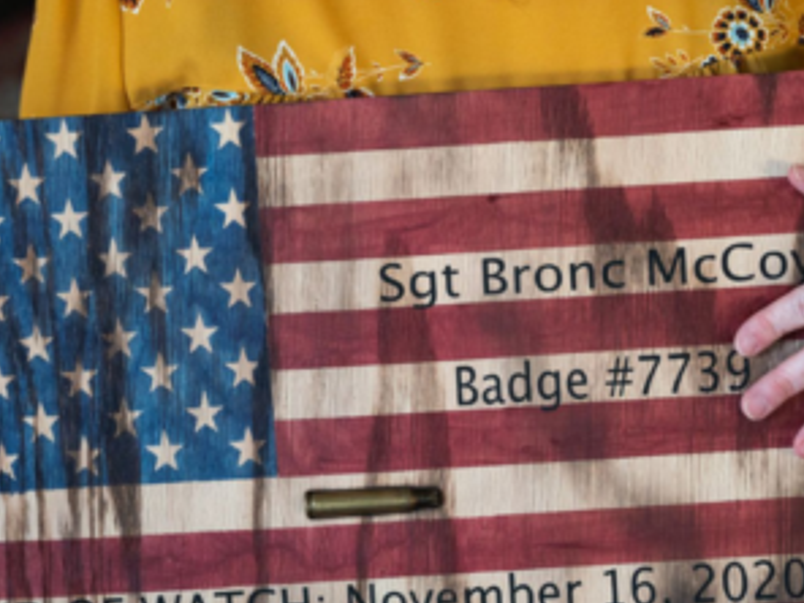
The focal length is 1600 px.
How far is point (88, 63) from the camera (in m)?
0.630
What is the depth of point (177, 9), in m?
0.606
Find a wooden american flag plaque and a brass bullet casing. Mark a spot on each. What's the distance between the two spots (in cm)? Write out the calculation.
Wooden american flag plaque: pixel (349, 354), depth ≈ 57.3 cm
Brass bullet casing: pixel (370, 501), depth ≈ 57.5 cm
Gap in the image plane ≈ 5.3 cm
Depth gap = 57.5 - 57.3 = 0.2 cm
Distance = sqrt(gap in the image plane^2 + depth gap^2) = sqrt(5.3^2 + 0.2^2) = 5.3 cm
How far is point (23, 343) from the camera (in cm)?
57.4
